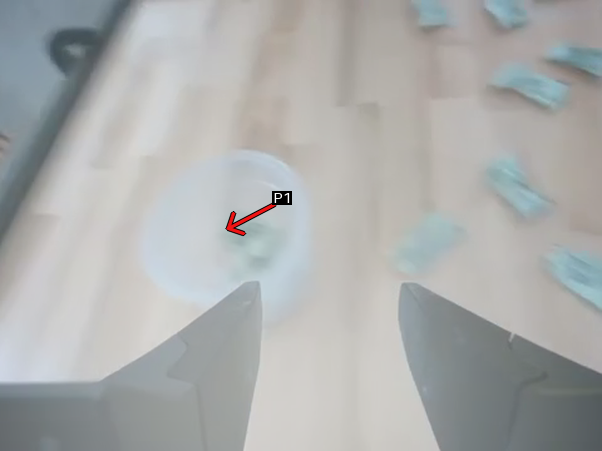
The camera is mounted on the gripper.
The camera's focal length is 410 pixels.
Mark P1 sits 309 millimeters from the camera.
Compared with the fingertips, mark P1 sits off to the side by 62 millimeters left.
